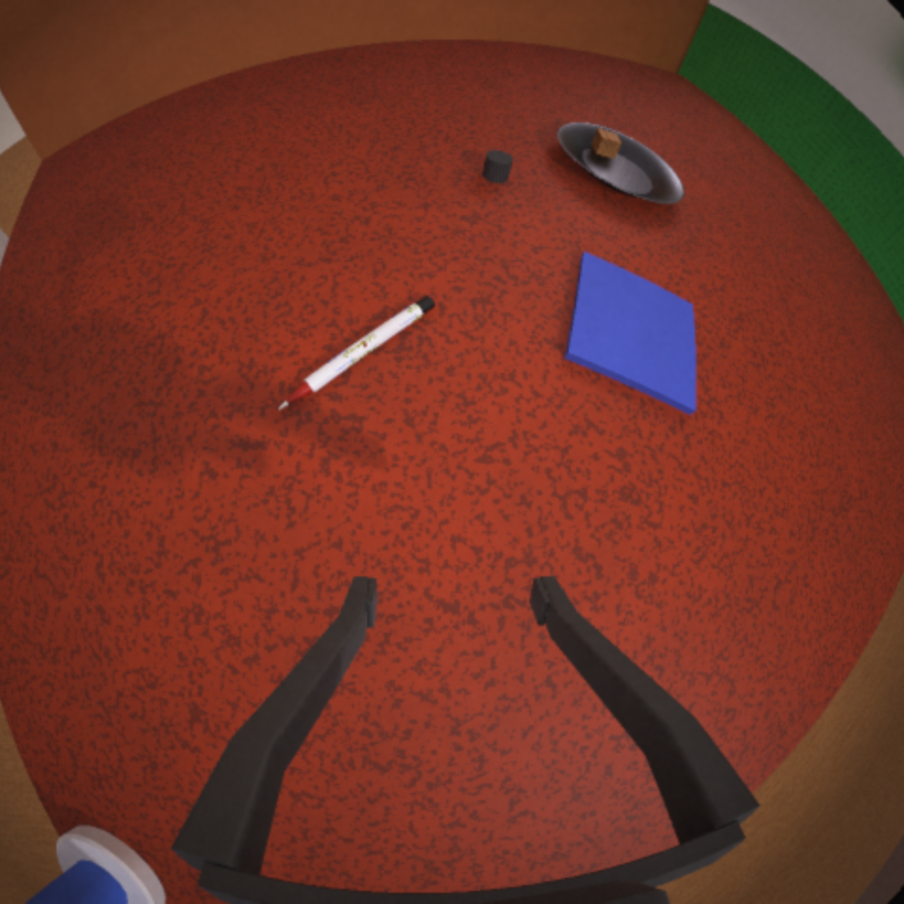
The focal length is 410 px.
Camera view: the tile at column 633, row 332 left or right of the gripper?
right
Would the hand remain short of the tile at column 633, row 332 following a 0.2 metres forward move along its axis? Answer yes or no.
no
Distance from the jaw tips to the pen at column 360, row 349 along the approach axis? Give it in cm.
13.2 centimetres
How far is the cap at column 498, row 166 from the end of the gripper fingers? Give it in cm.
35.4 centimetres
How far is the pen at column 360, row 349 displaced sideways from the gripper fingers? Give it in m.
0.049 metres left
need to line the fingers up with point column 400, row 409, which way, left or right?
left
